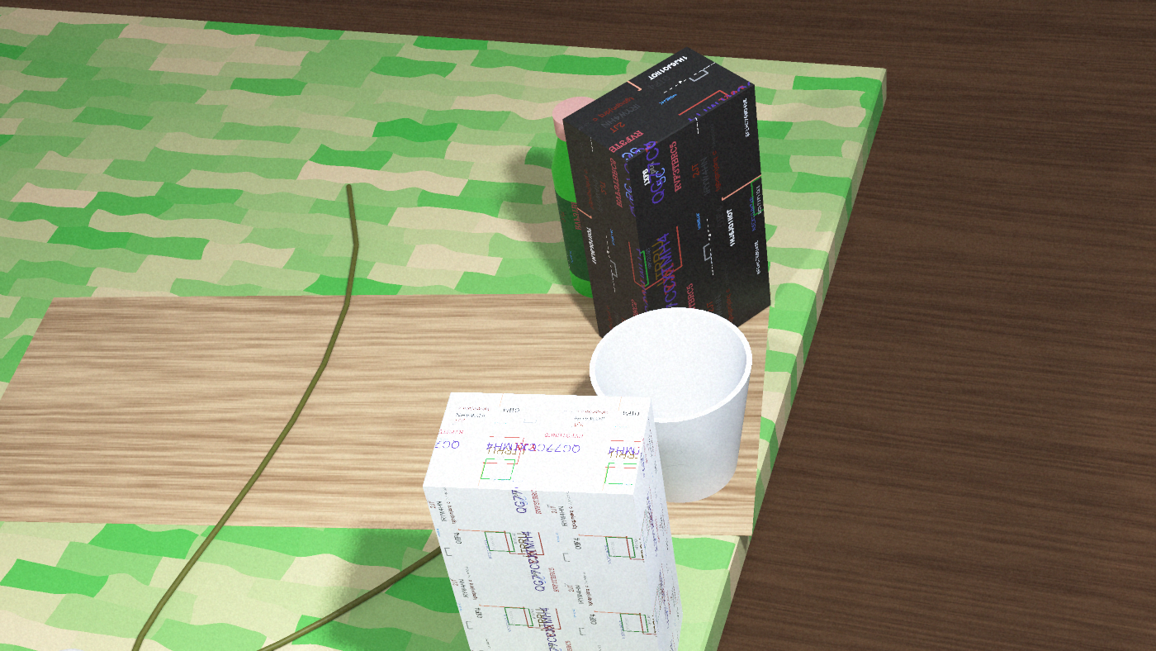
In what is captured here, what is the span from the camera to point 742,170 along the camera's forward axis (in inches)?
39.58

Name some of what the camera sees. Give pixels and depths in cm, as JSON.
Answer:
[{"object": "box", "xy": [671, 193], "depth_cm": 97.4}]

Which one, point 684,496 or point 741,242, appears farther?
point 741,242

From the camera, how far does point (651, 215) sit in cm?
97.2

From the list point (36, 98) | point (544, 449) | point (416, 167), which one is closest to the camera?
point (544, 449)

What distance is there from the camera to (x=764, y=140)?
1217 mm

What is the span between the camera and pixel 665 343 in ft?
3.25

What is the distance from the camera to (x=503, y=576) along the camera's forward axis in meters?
0.82

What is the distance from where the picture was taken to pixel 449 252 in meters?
1.17

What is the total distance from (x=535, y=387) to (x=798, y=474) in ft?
2.62

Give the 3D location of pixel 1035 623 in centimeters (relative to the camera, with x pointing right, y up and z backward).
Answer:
(43.9, -28.6, -163.4)

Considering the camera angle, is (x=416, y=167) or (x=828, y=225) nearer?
(x=828, y=225)

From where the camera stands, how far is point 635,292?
101.4cm

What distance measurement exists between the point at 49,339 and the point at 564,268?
355 millimetres

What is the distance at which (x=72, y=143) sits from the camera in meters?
1.33

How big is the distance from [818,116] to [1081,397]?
747 millimetres

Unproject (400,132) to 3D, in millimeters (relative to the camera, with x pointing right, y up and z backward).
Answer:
(-134, 145, -1284)

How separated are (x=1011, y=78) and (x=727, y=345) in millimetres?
1428
